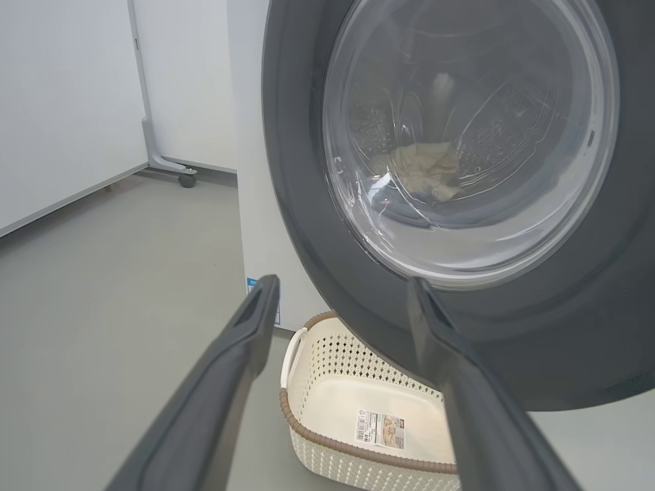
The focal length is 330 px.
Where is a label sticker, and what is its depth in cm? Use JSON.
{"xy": [380, 430], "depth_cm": 53.2}
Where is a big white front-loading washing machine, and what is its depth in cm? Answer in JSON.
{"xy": [516, 152], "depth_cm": 42.3}
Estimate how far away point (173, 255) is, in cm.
91.5
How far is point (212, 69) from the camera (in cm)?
101.6
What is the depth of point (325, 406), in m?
0.563
